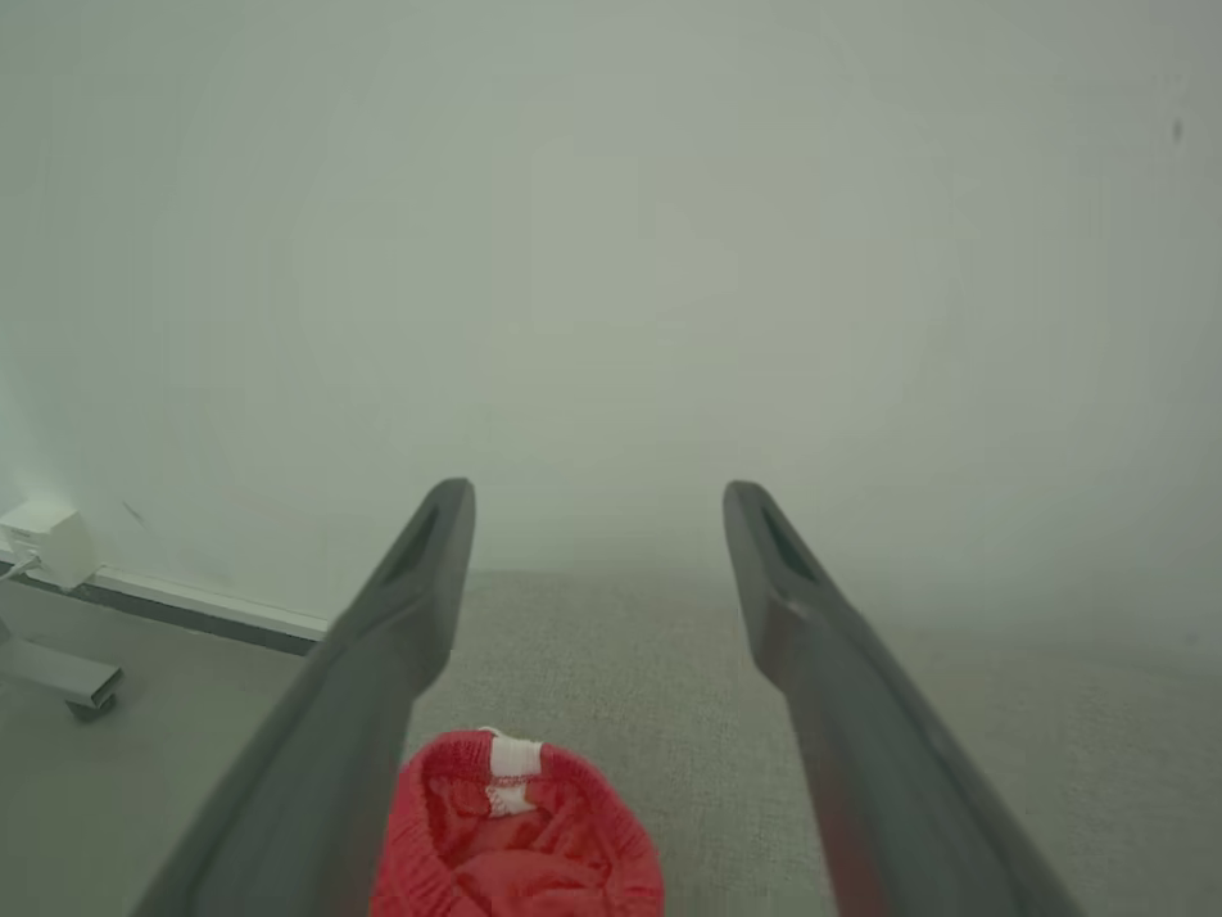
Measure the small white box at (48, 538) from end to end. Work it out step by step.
Real size ≈ 11.7 cm
Opposite edges: (31, 503), (72, 587)
Size in pixels = √((72 − 31)² + (587 − 503)²) = 93 px
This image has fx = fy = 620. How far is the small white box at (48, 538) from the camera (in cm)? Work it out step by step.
Depth = focal length × real size ÷ size in pixels = 620 × 11.7 ÷ 93 = 78.0 cm
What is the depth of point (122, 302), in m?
0.57
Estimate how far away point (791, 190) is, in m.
0.38
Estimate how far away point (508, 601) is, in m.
0.38
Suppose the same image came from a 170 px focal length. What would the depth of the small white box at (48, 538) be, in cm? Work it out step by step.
Depth = focal length × real size ÷ size in pixels = 170 × 11.7 ÷ 93 = 21.4 cm
